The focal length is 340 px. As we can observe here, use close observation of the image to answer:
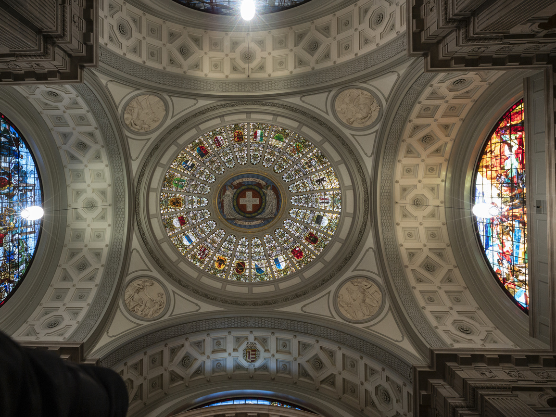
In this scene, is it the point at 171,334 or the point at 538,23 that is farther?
the point at 171,334

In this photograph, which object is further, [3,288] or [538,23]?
[3,288]

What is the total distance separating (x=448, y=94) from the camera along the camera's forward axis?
13049mm

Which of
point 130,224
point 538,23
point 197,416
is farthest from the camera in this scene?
point 130,224

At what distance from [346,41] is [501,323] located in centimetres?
1260

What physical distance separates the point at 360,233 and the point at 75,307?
12821 millimetres

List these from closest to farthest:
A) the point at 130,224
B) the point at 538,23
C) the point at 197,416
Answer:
the point at 538,23 < the point at 197,416 < the point at 130,224

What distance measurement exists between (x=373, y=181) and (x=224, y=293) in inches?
333

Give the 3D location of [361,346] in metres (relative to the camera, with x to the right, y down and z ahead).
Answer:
(3.43, 5.69, 14.23)

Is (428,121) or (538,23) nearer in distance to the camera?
(538,23)

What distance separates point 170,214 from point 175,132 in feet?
12.9

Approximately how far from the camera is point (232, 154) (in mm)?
16791

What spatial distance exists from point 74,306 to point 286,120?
12.2m

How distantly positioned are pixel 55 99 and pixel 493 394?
57.3ft

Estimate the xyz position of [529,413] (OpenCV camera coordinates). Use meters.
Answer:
(6.21, 5.07, 8.65)

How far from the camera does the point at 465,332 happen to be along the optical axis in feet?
43.3

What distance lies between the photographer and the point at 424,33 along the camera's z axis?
356 inches

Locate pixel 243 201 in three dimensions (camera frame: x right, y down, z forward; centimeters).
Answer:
(-173, -34, 1720)

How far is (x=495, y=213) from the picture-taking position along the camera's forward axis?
471 inches

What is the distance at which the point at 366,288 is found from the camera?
1529 centimetres

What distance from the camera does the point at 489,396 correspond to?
9495mm

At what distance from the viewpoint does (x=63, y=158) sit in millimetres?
14957

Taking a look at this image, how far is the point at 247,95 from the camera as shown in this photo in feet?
48.2
